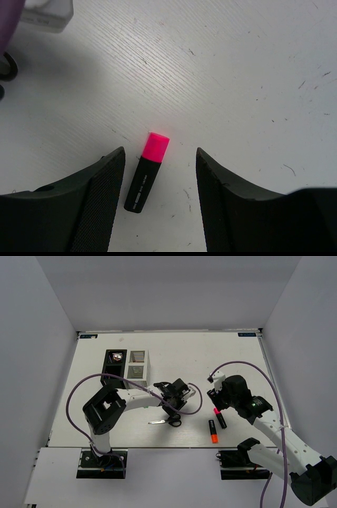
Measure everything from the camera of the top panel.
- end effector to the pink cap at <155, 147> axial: 2.5 inches
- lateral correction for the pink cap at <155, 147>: left
